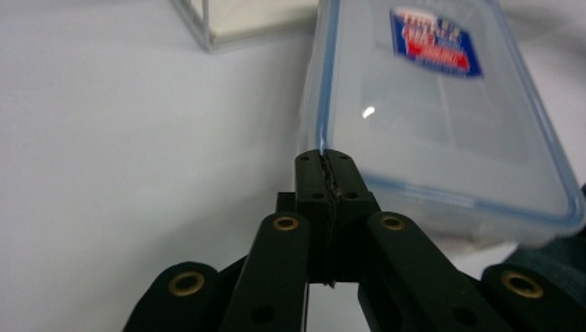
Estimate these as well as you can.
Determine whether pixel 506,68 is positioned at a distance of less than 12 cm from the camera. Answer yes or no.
No.

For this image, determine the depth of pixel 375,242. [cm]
Roughly 6.8 cm.

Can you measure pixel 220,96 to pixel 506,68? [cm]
Roughly 19.5 cm.

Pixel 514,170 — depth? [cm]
Roughly 16.3 cm.

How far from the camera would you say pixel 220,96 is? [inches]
Roughly 8.2 in.

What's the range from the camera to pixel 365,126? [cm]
Roughly 15.9 cm.

